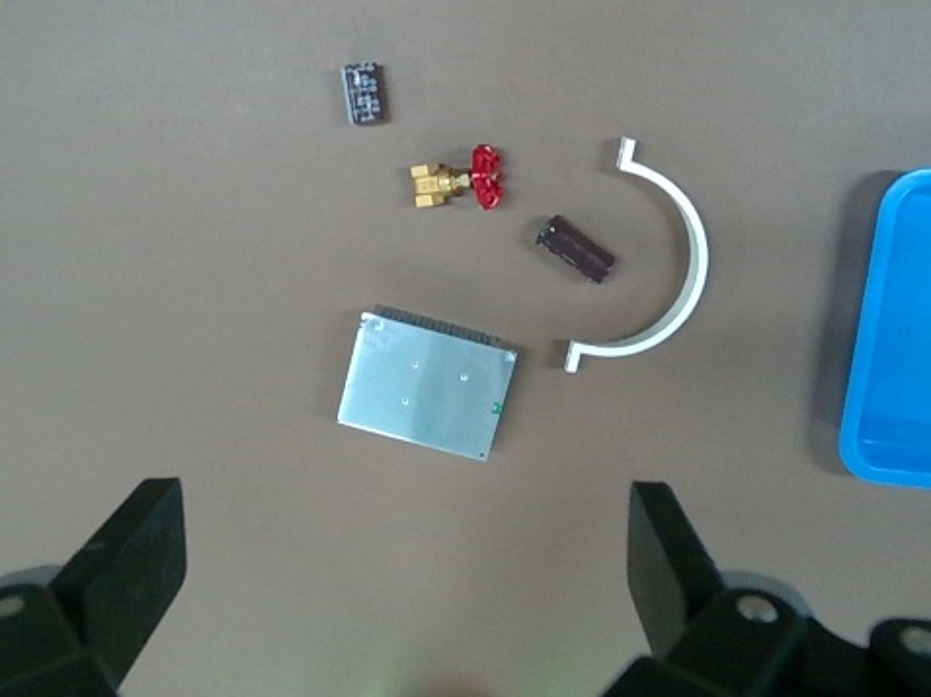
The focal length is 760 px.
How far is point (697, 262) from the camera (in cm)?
61.4
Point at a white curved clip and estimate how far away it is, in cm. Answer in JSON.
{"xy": [699, 256], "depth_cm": 61.1}
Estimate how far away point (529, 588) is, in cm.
68.2
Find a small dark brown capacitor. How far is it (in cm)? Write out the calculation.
Pixel: (576, 250)
Edge pixels: (543, 226), (611, 272)
Size in the image = √((611 − 543)² + (272 − 226)²) = 82 px
Real size ≈ 6.7 cm
Distance = focal length × real size ÷ size in the image = 760 × 6.7 ÷ 82 = 62.1 cm
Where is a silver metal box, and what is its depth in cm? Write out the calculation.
Pixel: (430, 385)
Edge pixels: (350, 362), (507, 404)
Size in the image = √((507 − 350)² + (404 − 362)²) = 163 px
Real size ≈ 13.3 cm
Distance = focal length × real size ÷ size in the image = 760 × 13.3 ÷ 163 = 62.0 cm
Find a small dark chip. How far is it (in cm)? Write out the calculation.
Pixel: (364, 92)
Edge pixels: (360, 64), (370, 125)
Size in the image = √((370 − 360)² + (125 − 64)²) = 62 px
Real size ≈ 4.9 cm
Distance = focal length × real size ÷ size in the image = 760 × 4.9 ÷ 62 = 60.1 cm
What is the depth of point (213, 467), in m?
0.680
